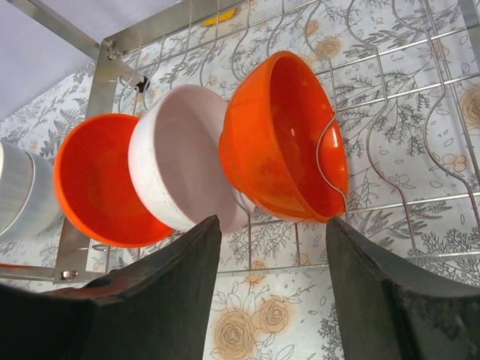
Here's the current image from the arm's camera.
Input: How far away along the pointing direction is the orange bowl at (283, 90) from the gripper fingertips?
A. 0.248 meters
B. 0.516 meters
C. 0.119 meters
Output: C. 0.119 meters
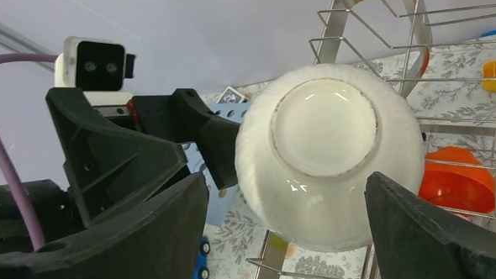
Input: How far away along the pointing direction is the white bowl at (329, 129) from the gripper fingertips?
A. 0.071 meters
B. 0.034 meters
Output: B. 0.034 meters
